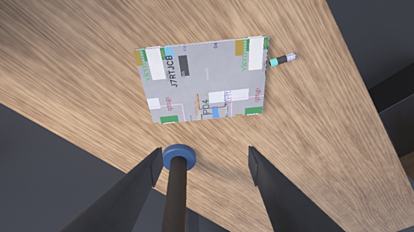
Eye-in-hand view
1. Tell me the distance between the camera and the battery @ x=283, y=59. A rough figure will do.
40cm
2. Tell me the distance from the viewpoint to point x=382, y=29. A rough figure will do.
120cm
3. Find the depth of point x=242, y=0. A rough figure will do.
35cm
